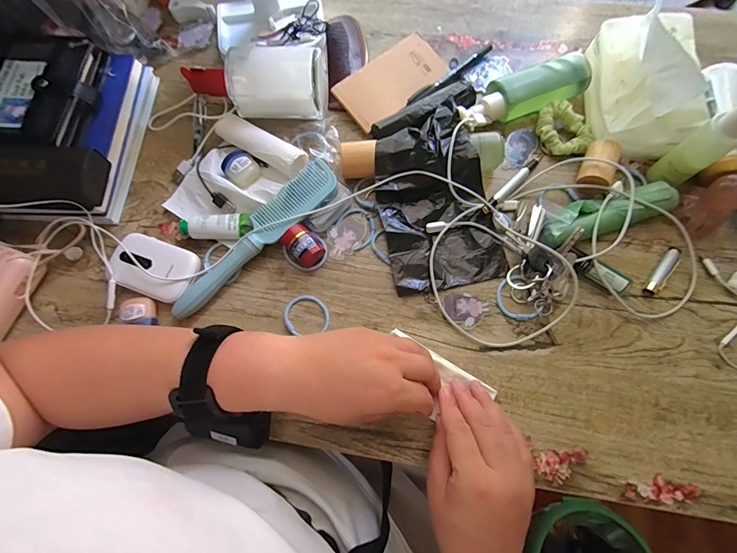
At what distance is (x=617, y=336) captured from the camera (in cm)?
36.0

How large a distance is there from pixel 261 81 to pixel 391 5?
0.237m

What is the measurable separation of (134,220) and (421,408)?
1.251 ft

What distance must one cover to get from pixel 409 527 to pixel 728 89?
0.598 m

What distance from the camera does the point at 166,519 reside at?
19.3 centimetres

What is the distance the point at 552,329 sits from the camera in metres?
0.363

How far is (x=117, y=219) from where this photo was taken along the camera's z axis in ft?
1.366

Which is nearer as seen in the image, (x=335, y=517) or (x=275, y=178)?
(x=335, y=517)

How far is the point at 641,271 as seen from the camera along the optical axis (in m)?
0.379

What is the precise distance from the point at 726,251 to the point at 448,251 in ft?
0.965

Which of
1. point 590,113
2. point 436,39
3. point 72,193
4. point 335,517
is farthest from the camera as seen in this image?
point 436,39

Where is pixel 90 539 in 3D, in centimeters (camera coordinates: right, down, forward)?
(-13.0, 12.3, 16.7)

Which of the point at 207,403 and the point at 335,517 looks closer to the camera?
the point at 207,403

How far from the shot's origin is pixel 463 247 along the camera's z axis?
1.282ft

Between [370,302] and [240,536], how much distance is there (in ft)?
0.734

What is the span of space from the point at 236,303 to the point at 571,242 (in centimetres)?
35.6

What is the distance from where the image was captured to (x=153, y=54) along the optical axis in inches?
18.42

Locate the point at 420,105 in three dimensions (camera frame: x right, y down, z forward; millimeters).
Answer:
(60, -198, 414)

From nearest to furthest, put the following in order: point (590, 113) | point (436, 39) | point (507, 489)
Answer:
point (507, 489) → point (590, 113) → point (436, 39)

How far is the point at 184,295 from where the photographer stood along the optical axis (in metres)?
0.370

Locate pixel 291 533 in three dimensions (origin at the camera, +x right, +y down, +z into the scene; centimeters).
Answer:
(-5.7, 18.9, 26.4)

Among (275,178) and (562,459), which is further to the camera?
(275,178)

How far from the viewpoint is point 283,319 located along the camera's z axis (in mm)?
373
